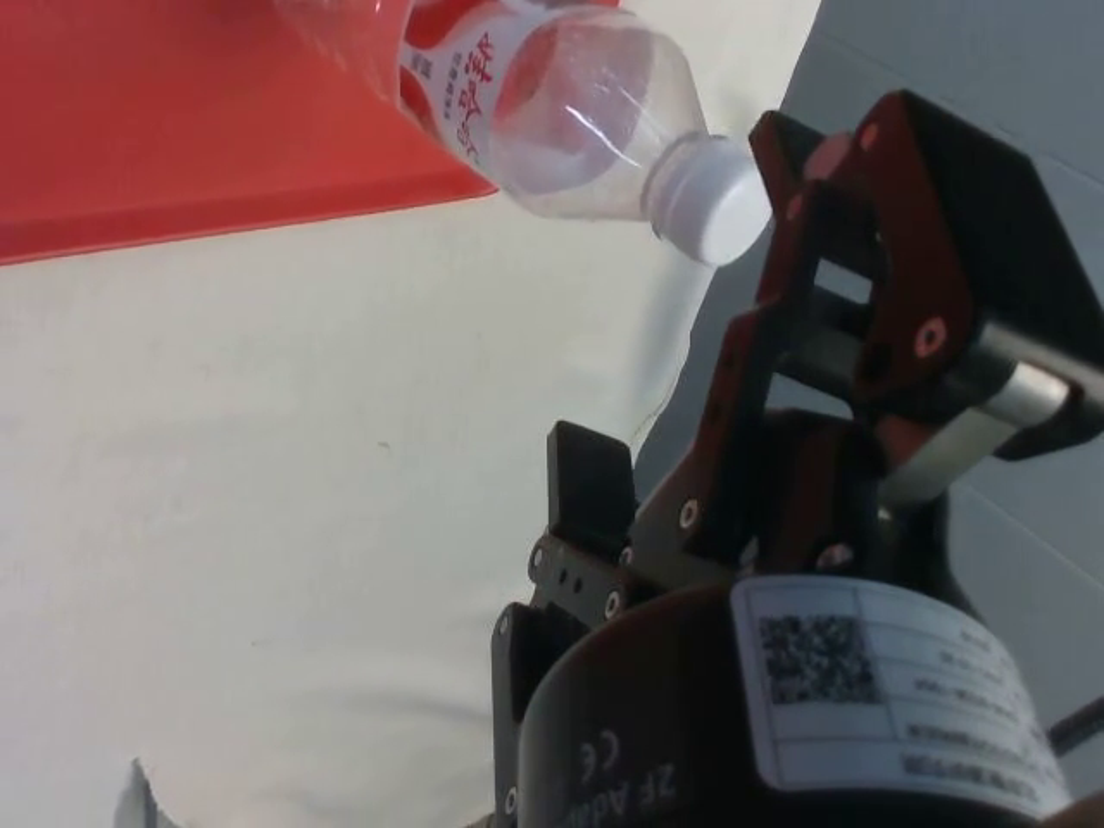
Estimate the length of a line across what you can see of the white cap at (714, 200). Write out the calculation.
Real size ≈ 3.1 cm
Edges: (671, 171), (760, 231)
Size in the image = √((760 - 671)² + (231 - 171)²) = 107 px
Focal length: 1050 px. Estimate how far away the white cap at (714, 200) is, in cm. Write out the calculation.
Distance from the camera = focal length × real size / size in the image = 1050 × 3.1 / 107 = 30.4 cm
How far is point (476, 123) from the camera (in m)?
0.31
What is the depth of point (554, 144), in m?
0.30
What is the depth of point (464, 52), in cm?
31.1
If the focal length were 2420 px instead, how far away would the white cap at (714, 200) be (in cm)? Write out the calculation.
Distance from the camera = focal length × real size / size in the image = 2420 × 3.1 / 107 = 70.1 cm
